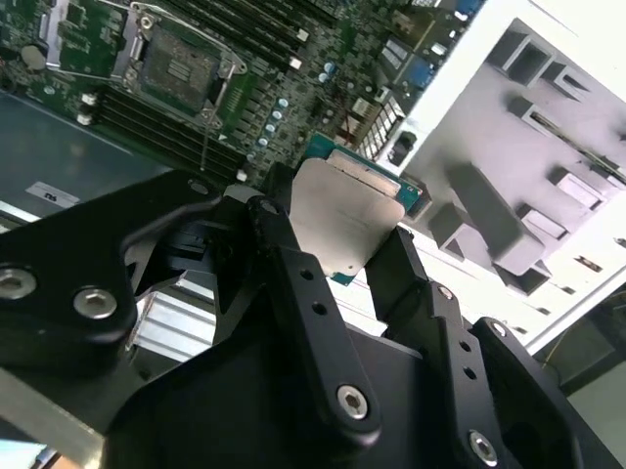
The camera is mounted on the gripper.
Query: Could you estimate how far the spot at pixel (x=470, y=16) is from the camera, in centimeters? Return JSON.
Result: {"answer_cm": 18.3}
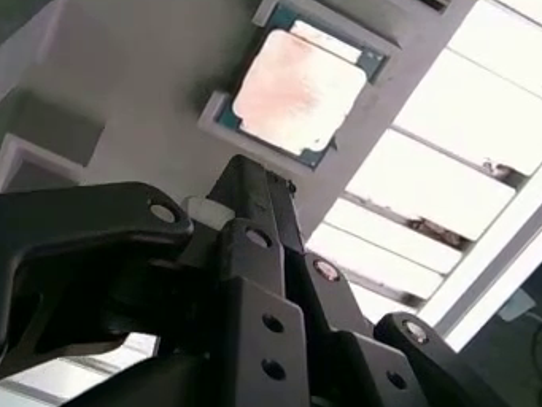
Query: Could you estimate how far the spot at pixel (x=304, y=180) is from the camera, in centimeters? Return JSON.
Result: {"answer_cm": 28.6}
